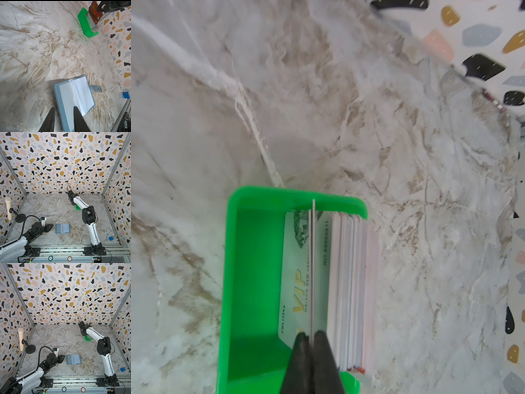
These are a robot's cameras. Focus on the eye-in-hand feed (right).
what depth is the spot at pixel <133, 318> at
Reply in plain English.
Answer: About 132 mm.
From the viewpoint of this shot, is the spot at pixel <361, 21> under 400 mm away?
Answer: yes
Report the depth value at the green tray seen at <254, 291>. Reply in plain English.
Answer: 171 mm.
